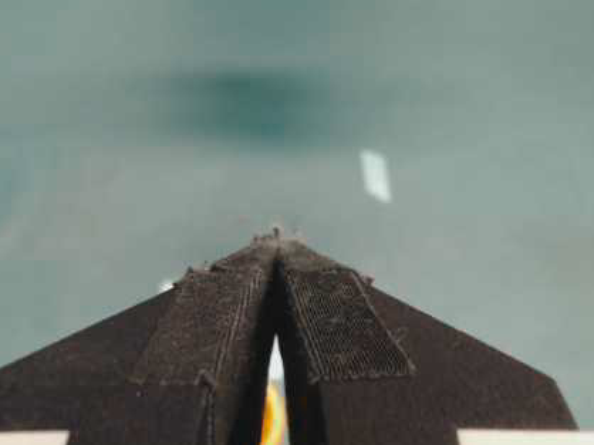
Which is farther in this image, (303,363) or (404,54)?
(404,54)

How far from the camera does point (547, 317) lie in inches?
18.11

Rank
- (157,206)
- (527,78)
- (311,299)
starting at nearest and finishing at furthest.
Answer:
(311,299)
(157,206)
(527,78)

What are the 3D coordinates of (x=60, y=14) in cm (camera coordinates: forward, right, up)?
(64.3, -16.9, 14.9)

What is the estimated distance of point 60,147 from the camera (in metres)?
0.540

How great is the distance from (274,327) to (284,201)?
15.57 inches

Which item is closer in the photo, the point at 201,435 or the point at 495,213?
the point at 201,435

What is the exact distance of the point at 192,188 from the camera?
522 millimetres

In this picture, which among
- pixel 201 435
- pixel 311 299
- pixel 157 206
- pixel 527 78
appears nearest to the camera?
pixel 201 435

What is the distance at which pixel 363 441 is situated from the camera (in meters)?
0.066

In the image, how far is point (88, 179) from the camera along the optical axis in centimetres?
52.0

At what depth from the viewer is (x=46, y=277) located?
0.459 metres

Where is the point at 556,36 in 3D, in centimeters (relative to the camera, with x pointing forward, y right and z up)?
(65.2, 18.5, 13.3)

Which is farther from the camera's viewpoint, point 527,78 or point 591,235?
point 527,78

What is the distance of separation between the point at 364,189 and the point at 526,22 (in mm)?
224

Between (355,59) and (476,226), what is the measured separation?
171 mm

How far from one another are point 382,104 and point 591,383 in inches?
9.17

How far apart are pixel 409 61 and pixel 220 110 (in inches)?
5.45

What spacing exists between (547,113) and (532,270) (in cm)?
14.5

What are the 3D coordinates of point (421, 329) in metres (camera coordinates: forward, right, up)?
(0.086, 0.012, -0.010)

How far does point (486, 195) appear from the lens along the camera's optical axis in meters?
0.528

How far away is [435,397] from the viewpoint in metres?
0.072

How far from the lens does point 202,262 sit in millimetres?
477
